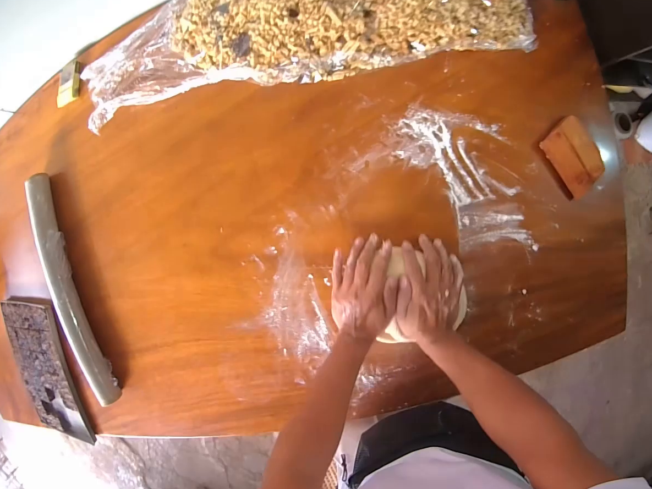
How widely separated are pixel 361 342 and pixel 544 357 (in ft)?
1.334

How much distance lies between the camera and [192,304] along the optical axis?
1.955 ft

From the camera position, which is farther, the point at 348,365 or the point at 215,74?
the point at 215,74

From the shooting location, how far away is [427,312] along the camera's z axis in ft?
1.580

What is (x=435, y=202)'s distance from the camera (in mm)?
526

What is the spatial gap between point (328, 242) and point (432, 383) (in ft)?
1.064

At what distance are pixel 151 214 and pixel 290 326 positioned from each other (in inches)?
13.16

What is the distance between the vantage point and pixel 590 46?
44.3 cm

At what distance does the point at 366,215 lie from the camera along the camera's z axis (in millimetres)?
540

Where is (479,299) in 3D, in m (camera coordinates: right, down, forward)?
(0.267, 0.098, 0.544)

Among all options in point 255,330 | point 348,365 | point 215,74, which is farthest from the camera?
point 255,330

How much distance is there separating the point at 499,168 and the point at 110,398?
92.0 cm

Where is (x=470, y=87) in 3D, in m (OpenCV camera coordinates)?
(0.233, -0.272, 0.492)

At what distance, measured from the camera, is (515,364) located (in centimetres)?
57.2

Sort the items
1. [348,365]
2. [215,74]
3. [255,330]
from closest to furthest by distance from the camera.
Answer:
[348,365], [215,74], [255,330]

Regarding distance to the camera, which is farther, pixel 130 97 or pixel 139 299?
pixel 139 299

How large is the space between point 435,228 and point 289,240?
0.240 metres

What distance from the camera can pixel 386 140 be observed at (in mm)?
516

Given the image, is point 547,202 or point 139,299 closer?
point 547,202

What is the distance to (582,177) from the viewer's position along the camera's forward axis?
475 mm

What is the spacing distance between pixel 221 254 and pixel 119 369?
1.362ft

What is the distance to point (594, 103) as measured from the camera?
0.464 meters

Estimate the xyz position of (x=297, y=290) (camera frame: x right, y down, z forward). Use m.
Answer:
(-0.048, 0.076, 0.568)
